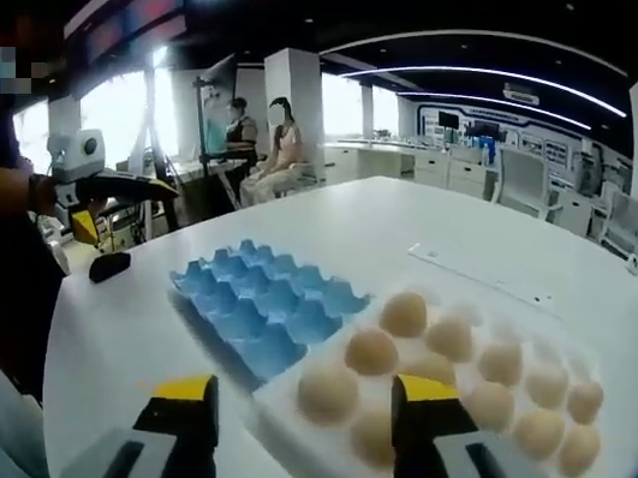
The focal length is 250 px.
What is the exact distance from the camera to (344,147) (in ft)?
10.191

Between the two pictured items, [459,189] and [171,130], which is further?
[171,130]

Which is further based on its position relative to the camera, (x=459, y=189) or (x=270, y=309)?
(x=459, y=189)

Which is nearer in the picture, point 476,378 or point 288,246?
point 476,378

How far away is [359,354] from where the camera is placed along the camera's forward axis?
0.559ft

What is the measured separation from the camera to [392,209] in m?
0.617

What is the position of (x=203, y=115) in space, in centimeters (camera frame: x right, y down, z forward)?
(-79.4, -89.1, 150.1)

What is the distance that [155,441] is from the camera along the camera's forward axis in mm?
44

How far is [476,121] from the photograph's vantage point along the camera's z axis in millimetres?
4305

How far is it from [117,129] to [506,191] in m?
4.819

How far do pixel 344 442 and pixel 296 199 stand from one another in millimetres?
646

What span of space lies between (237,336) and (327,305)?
3.68 inches

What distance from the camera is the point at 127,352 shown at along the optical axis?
198 millimetres

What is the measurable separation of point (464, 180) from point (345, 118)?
427.4cm

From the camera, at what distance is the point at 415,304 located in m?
0.201

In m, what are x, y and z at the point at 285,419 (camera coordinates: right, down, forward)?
(-0.020, 0.114, 0.129)

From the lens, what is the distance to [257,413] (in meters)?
0.159

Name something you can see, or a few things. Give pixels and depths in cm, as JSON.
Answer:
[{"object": "corner egg", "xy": [328, 393], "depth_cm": 13.5}, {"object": "white tray", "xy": [272, 418], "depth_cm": 13.1}, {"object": "blue egg tray", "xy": [264, 310], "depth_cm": 23.6}]
